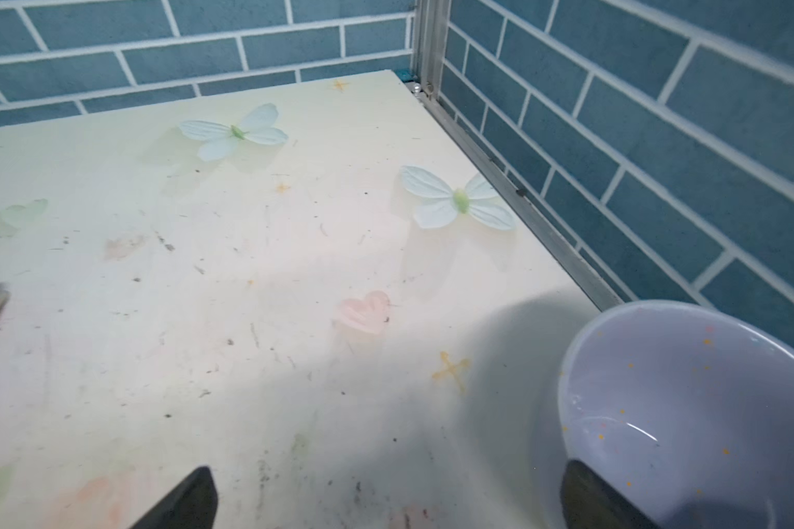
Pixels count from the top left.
(1) The lavender bowl located at 716,429 left of the gripper? Yes or no?
Solution: no
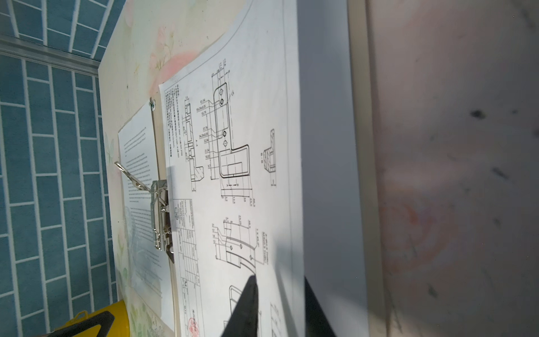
(2) The diagram sheet located at 248,116 left of the gripper? Yes or no?
Solution: yes
